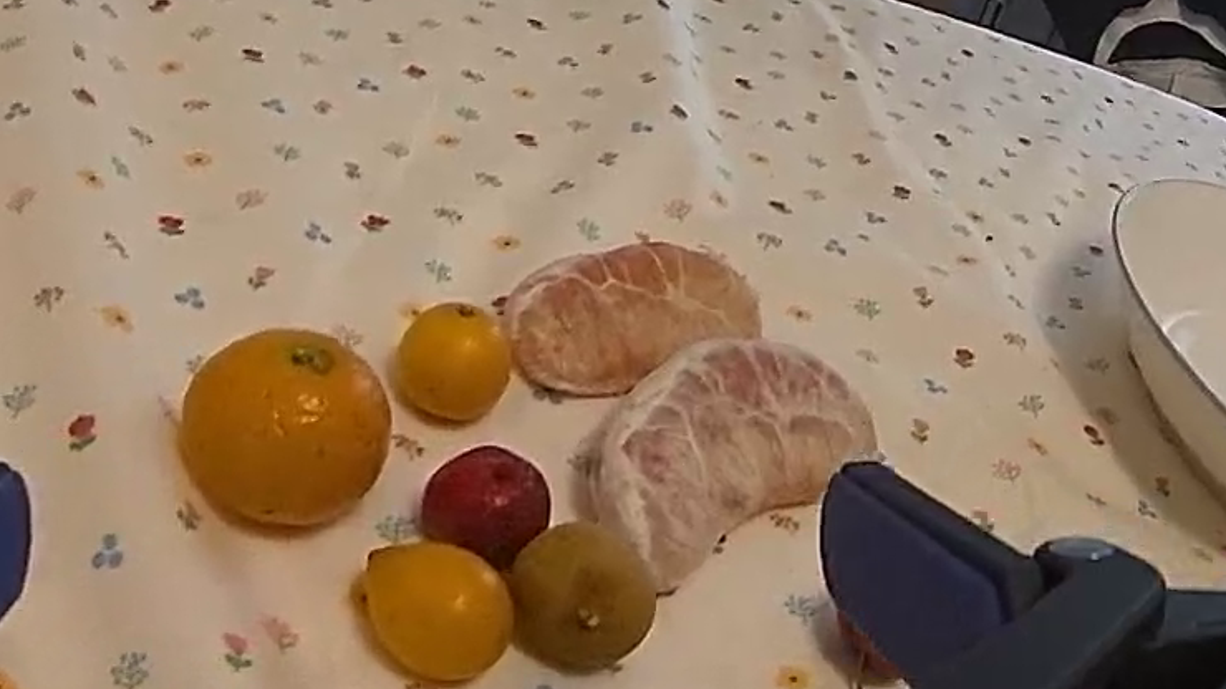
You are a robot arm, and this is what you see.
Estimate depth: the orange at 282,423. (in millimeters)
Approximately 220 mm.
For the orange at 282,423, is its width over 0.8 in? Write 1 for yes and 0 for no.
1
